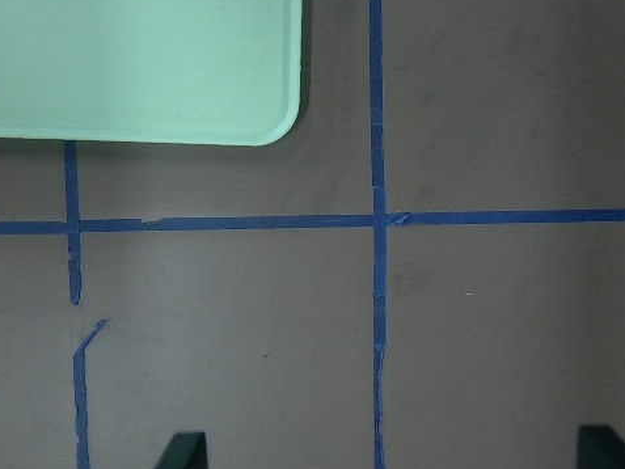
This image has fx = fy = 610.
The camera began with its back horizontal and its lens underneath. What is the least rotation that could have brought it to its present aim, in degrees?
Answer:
6
